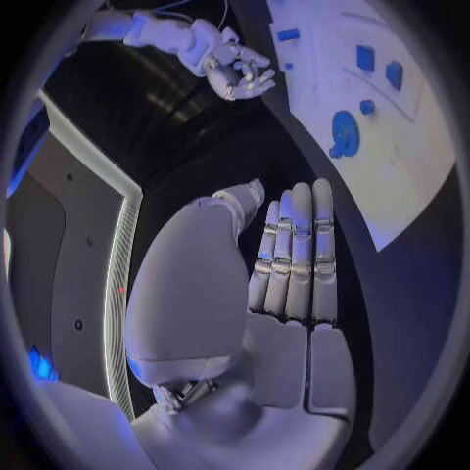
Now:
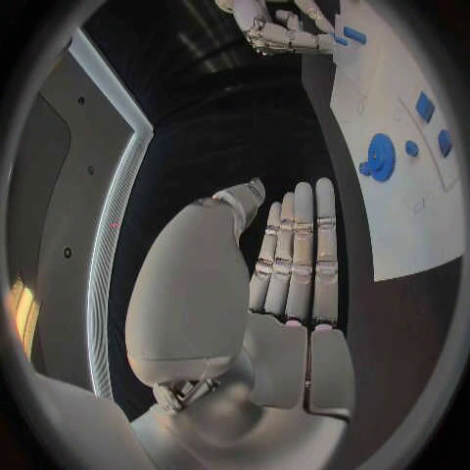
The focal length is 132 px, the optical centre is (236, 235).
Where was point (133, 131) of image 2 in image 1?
[123, 196]
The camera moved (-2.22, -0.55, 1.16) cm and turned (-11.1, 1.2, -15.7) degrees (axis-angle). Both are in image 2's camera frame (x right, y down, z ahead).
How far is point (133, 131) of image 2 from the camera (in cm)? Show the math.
In image 1: (123, 196)
Lens distortion: too large to triangulate
Estimated depth ≈ 107.8 cm
